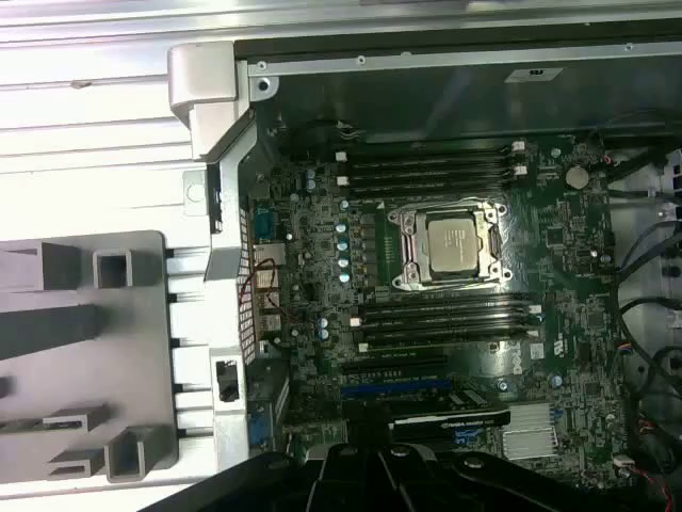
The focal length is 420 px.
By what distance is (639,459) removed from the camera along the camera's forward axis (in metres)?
0.355

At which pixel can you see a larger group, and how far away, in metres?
(441, 320), 0.355 metres

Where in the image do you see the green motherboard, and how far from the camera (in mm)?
(555, 234), 362 mm

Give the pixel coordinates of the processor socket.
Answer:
(448,245)

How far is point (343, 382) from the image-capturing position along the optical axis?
13.92 inches

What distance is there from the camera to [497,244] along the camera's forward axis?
355mm

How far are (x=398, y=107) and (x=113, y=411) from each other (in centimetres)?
33.9

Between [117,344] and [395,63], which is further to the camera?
[117,344]

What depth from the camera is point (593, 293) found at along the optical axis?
36.1 cm

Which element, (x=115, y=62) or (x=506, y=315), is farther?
(x=115, y=62)

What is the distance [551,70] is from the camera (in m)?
0.236

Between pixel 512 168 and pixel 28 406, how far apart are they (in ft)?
1.505

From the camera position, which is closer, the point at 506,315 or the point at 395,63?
the point at 395,63

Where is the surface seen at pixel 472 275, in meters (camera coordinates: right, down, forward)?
(0.112, 0.011, 0.355)

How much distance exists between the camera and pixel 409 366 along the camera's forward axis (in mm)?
354

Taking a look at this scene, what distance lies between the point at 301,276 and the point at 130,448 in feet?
0.647

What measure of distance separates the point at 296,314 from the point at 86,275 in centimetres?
18.7

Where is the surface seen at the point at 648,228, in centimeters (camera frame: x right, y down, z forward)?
(26.9, -2.9, 36.4)

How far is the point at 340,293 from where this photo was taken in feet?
1.169

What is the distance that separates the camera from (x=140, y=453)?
12.72 inches
